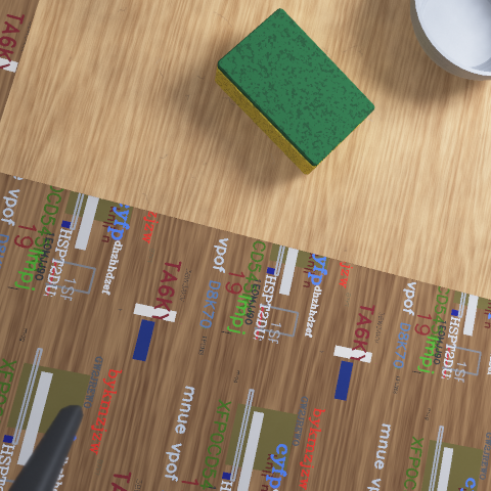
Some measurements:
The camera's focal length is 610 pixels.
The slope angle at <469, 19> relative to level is 0 deg.
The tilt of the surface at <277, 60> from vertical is 90 deg.
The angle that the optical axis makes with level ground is 81 deg.
